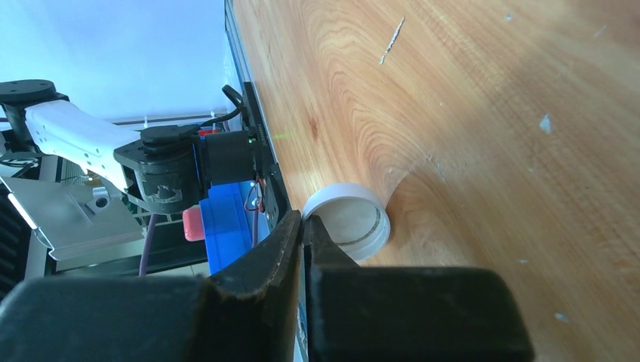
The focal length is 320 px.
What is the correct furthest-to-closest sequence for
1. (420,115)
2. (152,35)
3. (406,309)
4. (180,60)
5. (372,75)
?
(180,60)
(152,35)
(372,75)
(420,115)
(406,309)

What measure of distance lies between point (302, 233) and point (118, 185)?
0.333 m

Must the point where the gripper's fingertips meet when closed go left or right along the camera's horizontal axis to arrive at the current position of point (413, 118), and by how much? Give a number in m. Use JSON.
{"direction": "right", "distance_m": 0.042}

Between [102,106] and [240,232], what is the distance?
369 millimetres

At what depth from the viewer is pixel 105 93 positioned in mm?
613

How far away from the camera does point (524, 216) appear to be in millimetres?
84

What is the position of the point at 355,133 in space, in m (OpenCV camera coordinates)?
(0.020, -0.024, 0.170)

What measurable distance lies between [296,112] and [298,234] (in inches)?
6.06

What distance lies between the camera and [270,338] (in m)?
0.073

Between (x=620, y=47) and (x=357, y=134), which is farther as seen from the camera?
(x=357, y=134)

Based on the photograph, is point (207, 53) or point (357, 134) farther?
point (207, 53)

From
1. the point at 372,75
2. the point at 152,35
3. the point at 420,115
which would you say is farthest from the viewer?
the point at 152,35

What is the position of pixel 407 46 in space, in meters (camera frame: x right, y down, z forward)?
(0.034, -0.049, 0.119)

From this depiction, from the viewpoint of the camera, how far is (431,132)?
0.373 ft

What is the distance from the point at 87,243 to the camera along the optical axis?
727 millimetres

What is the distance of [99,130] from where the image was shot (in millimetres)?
380

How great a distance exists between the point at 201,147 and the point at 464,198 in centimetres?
31.2

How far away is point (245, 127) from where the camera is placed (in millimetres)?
410

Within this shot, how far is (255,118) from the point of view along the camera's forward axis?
1.287 feet

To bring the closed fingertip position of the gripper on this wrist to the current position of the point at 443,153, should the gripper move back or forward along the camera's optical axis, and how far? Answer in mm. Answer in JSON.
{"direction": "back", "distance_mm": 40}

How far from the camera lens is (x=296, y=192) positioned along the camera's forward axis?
0.956 ft

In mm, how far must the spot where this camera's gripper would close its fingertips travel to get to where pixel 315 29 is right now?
120

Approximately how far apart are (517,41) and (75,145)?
452 mm

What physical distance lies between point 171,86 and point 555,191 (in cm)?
68.9

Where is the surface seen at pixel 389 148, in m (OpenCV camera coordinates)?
(0.032, -0.013, 0.140)

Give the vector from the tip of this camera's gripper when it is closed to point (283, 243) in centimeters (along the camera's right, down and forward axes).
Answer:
(-0.5, 0.2, -4.8)
